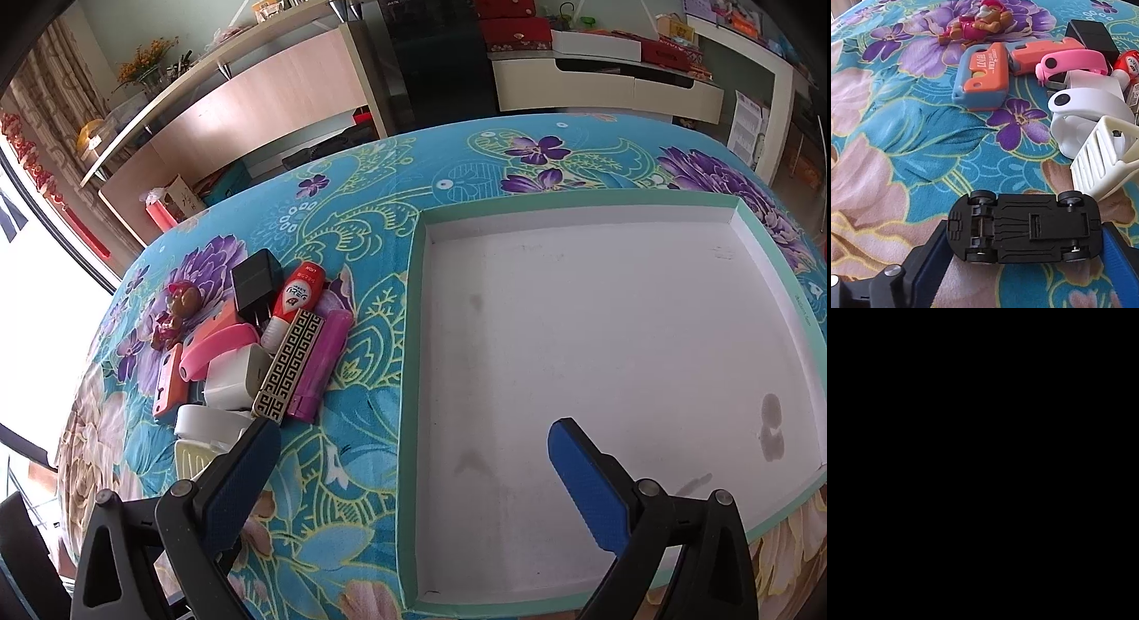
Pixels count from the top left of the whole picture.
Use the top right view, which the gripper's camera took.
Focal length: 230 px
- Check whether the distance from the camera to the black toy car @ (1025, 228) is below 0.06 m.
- no
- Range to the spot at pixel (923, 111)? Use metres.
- 0.176 m
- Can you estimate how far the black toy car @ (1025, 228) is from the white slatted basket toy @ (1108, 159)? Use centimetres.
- 5.0 cm
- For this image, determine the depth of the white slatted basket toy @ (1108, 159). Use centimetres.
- 9.6 cm
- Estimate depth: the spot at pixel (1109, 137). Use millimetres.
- 96 mm
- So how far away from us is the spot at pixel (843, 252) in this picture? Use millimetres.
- 122 mm
